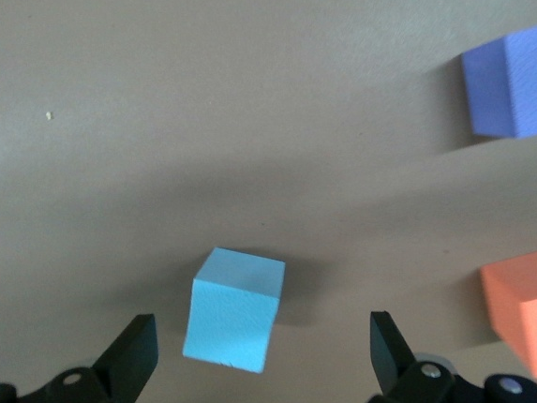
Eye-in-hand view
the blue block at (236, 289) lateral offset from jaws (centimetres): left 2
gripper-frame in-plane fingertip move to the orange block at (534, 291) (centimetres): right 18; down 2
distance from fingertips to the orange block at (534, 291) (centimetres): 20
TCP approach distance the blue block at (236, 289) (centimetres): 6
